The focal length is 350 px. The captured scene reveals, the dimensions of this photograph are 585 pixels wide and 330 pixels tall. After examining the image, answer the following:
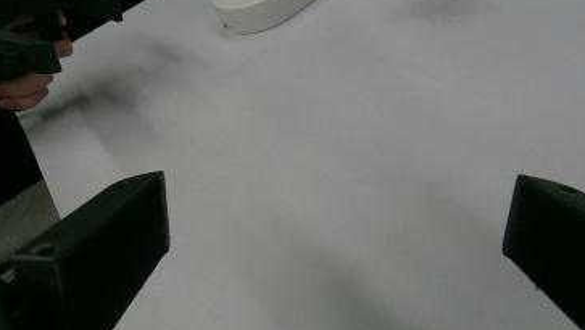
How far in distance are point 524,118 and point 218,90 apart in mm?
237

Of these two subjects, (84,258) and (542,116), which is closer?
(84,258)

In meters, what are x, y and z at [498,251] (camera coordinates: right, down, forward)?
(0.096, 0.041, 0.162)

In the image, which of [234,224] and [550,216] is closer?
[550,216]

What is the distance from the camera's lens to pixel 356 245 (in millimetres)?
186

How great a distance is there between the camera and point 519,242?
0.280ft

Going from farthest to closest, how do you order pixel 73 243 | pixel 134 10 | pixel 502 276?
pixel 134 10, pixel 502 276, pixel 73 243

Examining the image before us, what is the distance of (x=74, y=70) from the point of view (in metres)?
0.446

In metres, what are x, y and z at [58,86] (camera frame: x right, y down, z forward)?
(-0.287, -0.097, 0.430)

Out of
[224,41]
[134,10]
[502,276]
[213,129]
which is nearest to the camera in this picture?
[502,276]

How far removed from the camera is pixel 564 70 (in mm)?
212

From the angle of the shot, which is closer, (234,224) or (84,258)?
(84,258)

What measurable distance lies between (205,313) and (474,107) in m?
0.201

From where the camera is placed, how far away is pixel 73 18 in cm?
53.1

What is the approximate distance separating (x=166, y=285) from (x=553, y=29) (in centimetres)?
30.5

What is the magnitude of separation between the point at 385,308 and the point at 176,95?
0.266m

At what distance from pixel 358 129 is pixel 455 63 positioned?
0.087 meters

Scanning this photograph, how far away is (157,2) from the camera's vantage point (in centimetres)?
51.2

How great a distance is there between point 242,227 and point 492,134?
6.23 inches

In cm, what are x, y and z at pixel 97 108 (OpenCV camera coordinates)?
(-20.2, -5.9, 36.4)

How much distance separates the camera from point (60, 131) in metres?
0.359

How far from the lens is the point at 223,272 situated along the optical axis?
7.94 inches

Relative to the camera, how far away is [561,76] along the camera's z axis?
21.0 centimetres
